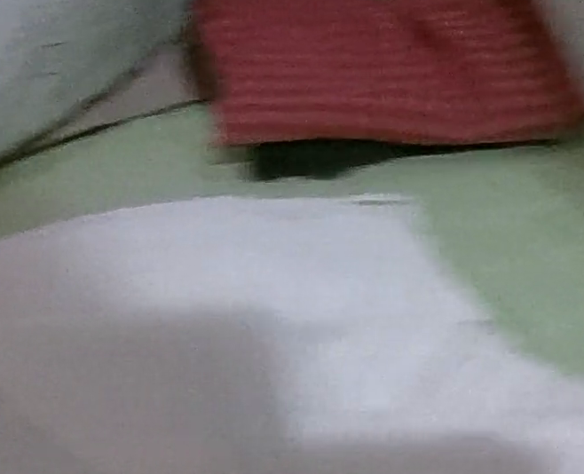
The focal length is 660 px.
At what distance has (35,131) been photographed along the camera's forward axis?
1.769 feet

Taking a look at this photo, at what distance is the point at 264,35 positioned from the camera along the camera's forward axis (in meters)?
0.483

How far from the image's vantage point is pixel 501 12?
1.562 feet

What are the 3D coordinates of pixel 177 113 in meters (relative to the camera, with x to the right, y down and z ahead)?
(-0.107, -0.114, 0.594)

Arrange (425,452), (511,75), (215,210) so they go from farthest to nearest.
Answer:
(511,75), (215,210), (425,452)

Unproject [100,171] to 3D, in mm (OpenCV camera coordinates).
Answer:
(-152, -53, 506)

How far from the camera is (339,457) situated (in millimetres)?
237

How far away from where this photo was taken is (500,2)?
48.6 centimetres

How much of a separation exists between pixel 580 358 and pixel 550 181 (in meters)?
0.170

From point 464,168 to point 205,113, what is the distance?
0.257 meters

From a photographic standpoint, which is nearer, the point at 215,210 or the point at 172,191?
the point at 215,210

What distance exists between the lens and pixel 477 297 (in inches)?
12.19

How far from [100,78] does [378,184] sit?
28.0 cm

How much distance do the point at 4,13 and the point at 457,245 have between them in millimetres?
392

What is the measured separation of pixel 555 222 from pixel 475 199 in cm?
5.3

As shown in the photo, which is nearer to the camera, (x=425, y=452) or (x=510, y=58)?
(x=425, y=452)

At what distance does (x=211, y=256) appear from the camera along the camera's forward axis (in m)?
0.299

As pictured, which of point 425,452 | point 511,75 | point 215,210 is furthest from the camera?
point 511,75

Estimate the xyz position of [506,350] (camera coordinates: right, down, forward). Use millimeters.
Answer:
(93, 49, 273)

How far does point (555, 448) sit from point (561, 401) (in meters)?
0.026

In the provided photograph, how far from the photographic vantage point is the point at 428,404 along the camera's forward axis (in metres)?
0.253

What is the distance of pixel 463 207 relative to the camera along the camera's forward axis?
386 millimetres
